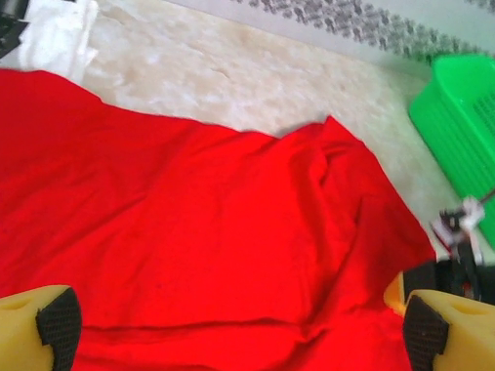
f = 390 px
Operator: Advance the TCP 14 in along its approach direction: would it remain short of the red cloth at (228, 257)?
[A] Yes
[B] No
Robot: [B]
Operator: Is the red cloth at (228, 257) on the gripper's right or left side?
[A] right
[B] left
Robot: [B]
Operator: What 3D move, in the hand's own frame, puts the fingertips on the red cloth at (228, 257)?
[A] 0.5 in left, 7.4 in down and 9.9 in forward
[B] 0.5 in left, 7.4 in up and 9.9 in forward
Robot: [A]
